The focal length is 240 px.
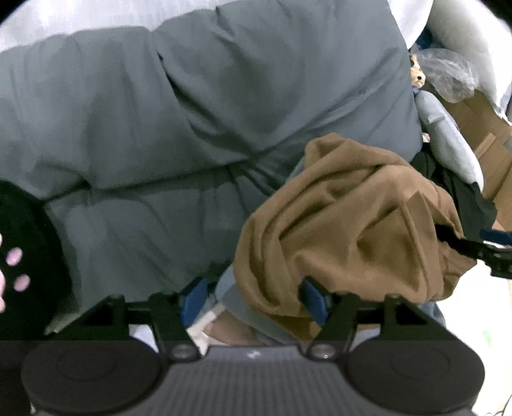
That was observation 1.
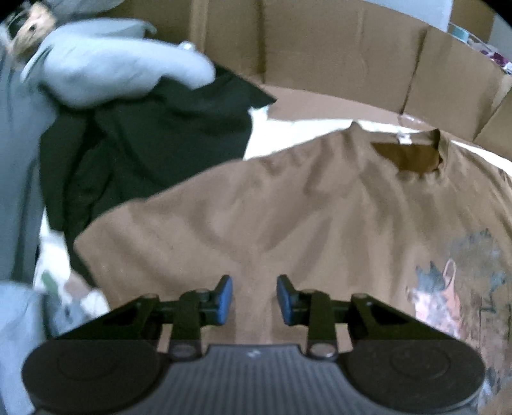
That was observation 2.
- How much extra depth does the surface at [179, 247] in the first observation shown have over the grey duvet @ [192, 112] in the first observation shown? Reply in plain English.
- The surface at [179, 247] in the first observation shown is farther from the camera than the grey duvet @ [192, 112] in the first observation shown by 0.060 m.
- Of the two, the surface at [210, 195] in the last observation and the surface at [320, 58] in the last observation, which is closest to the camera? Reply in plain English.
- For the surface at [210, 195] in the last observation versus the surface at [320, 58] in the last observation, closer to the camera is the surface at [210, 195] in the last observation.
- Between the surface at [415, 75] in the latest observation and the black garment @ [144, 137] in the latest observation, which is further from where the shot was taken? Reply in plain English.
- Comparing the black garment @ [144, 137] in the latest observation with the surface at [415, 75] in the latest observation, the object at greater depth is the surface at [415, 75] in the latest observation.
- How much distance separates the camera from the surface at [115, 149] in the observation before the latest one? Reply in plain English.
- The distance between the lens and the surface at [115, 149] in the observation before the latest one is 0.214 m.
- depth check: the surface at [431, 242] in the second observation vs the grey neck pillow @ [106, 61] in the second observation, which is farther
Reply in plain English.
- Comparing how far the surface at [431, 242] in the second observation and the grey neck pillow @ [106, 61] in the second observation are from the camera, the farther is the surface at [431, 242] in the second observation.
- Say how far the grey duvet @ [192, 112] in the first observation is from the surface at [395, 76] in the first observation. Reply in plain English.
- Taking depth into account, the grey duvet @ [192, 112] in the first observation and the surface at [395, 76] in the first observation are 0.381 m apart.
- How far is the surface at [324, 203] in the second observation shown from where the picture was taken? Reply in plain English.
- The surface at [324, 203] in the second observation shown is at a depth of 0.266 m.
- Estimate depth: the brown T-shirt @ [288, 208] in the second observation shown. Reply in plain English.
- The camera's distance to the brown T-shirt @ [288, 208] in the second observation shown comes out to 0.261 m.
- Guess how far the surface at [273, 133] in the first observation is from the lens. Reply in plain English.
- The range from the camera to the surface at [273, 133] in the first observation is 0.297 m.
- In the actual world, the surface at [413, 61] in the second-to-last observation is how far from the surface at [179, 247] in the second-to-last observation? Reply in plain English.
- The direct distance between the surface at [413, 61] in the second-to-last observation and the surface at [179, 247] in the second-to-last observation works out to 0.695 m.
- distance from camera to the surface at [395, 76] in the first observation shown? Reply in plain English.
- Measured from the camera, the surface at [395, 76] in the first observation shown is 0.327 m away.
